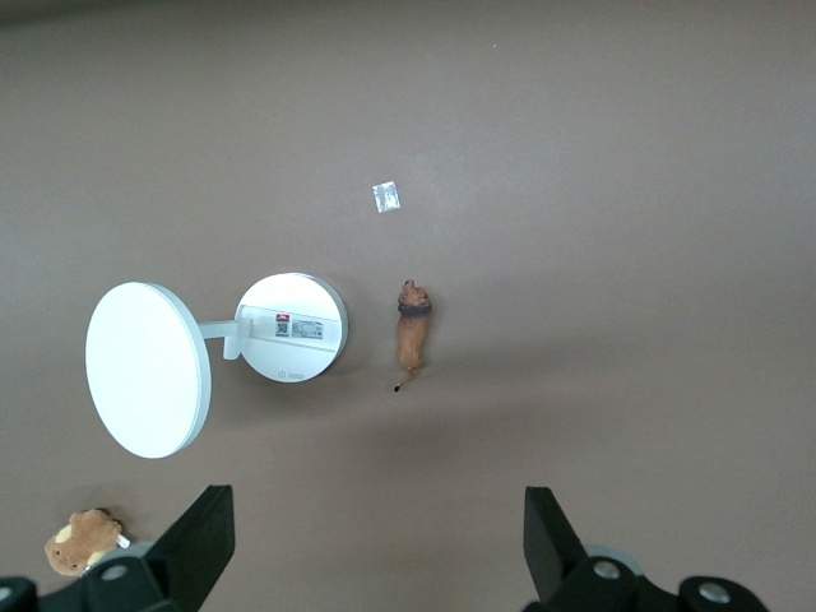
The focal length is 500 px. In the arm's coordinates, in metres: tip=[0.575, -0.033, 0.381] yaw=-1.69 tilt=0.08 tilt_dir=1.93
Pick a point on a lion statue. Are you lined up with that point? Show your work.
Lion statue: at (411, 338)
Spot straight below the gripper: (425, 330)
Gap right in the picture: about -0.015 m
Gap up in the picture: about -0.008 m
Picture right, in the arm's axes = (cos(yaw), sin(yaw)) = (cos(-1.69), sin(-1.69)) = (-0.119, -0.993)
Picture up, in the arm's axes = (-sin(yaw), cos(yaw)) = (0.993, -0.119)
Move = gap right * picture right + gap up * picture up = -0.015 * (-0.119, -0.993) + (-0.008) * (0.993, -0.119) = (-0.006, 0.016) m
New position = tip + move = (0.575, -0.033) + (-0.006, 0.016) = (0.569, -0.017) m
Length of the move = sqrt((-0.006)^2 + 0.016^2) = 0.017 m
Lined up (within 0.02 m)? 0.017 < 0.02, so yes
